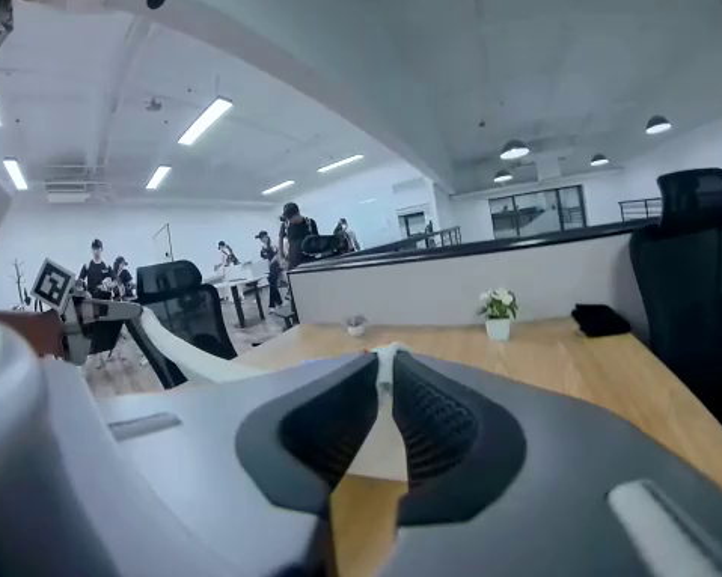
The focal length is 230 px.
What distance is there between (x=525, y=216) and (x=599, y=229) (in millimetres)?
5705

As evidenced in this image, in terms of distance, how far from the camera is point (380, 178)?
5166mm

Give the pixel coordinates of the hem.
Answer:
[195, 353]

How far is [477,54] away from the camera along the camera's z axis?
183.8 centimetres

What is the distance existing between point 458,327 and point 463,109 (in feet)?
14.649

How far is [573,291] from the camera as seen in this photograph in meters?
0.557

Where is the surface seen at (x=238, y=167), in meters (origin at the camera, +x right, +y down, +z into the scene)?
(-3.004, -2.740, 4.695)

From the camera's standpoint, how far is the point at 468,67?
209.3cm

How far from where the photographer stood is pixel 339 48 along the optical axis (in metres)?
1.139

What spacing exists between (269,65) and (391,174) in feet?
15.307

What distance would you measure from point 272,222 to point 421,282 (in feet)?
20.514

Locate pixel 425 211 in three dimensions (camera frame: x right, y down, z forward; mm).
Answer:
(1517, -1787, 4994)

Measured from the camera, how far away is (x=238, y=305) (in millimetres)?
3764

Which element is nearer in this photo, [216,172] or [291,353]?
[291,353]

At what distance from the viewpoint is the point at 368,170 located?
5.253m

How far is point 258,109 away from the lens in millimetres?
2843

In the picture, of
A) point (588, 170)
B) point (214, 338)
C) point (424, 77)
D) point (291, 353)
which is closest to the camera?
point (291, 353)

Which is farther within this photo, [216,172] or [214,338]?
[216,172]
